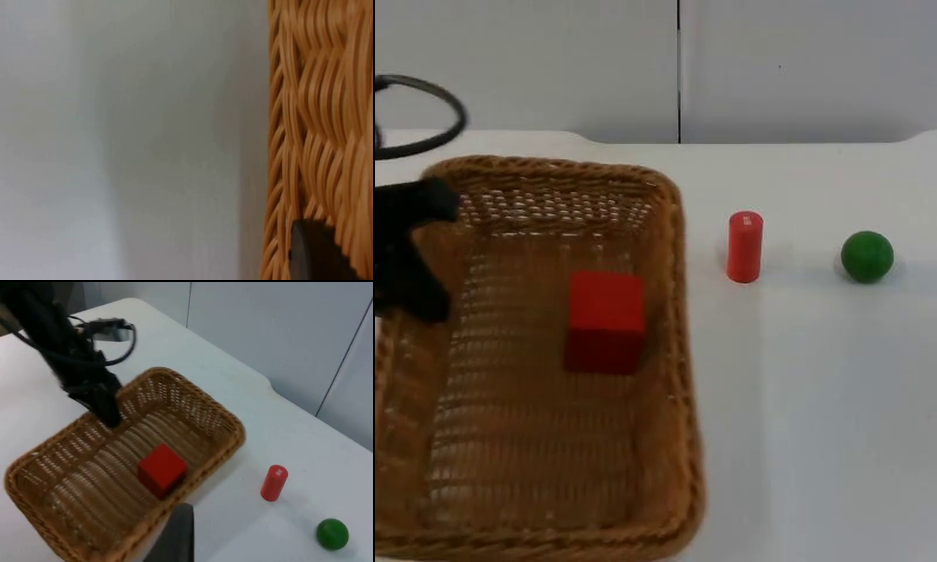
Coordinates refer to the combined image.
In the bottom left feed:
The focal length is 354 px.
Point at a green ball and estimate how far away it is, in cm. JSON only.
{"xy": [333, 533], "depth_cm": 50.6}
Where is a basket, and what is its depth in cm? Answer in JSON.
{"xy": [227, 422], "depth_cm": 56.1}
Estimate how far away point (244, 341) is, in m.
0.83
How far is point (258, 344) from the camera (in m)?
0.81
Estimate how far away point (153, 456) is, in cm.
52.2
